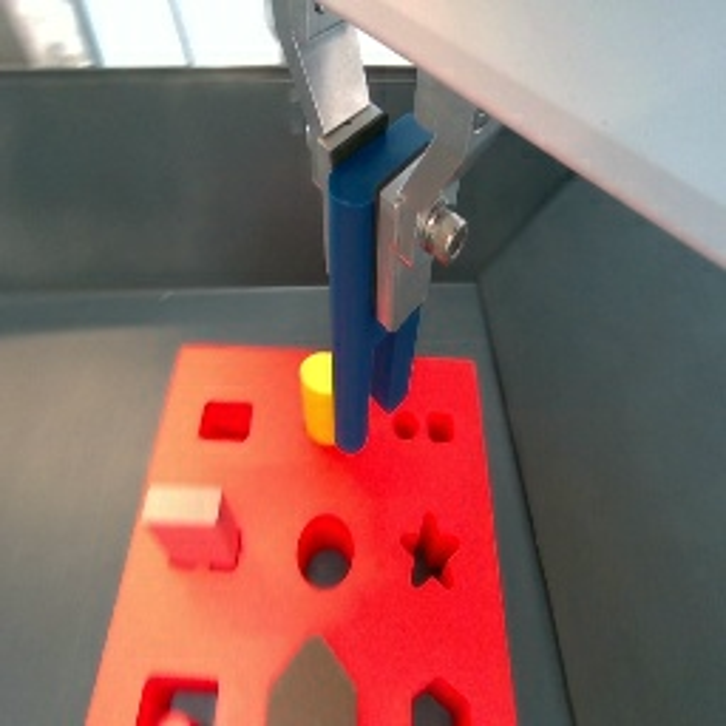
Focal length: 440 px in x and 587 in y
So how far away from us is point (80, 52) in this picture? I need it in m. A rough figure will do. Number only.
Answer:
0.38
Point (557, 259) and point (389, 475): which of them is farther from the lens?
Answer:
point (557, 259)
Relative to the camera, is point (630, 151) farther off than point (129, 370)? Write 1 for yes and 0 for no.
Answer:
0
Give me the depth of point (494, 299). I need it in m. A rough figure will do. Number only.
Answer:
0.42
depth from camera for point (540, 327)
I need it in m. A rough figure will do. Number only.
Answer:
0.38
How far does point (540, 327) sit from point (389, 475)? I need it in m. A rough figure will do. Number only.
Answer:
0.17
